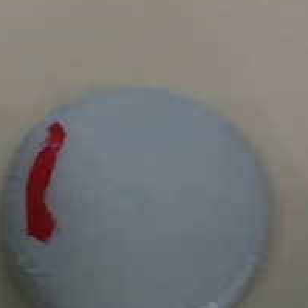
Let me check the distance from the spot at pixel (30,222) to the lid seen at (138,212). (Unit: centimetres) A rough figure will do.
About 2 cm.
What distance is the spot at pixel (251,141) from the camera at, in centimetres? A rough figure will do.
About 14 cm.
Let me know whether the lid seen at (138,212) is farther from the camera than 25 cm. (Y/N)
N.
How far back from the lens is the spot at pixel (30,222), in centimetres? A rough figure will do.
About 12 cm.
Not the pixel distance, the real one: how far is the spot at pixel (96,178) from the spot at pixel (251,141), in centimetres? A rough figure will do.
About 4 cm.
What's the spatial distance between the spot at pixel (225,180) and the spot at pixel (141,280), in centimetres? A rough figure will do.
About 3 cm.
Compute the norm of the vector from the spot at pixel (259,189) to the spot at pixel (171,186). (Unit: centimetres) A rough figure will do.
About 2 cm.
